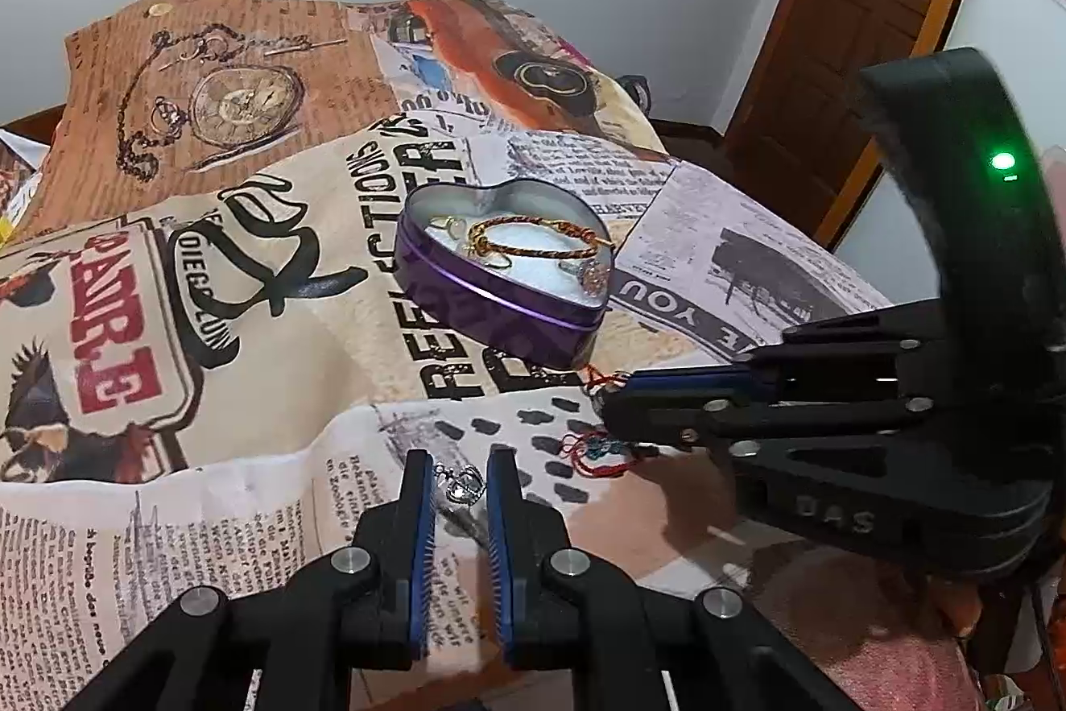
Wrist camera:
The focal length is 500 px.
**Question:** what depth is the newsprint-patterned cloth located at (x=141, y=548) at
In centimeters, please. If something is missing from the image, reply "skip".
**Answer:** 12

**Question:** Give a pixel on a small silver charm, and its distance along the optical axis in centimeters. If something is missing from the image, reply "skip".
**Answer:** (x=460, y=485), 15 cm

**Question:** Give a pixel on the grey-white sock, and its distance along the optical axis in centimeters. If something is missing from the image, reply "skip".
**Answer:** skip

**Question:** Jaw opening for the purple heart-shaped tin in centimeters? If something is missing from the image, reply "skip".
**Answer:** 9

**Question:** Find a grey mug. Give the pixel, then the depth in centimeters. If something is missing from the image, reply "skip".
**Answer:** skip

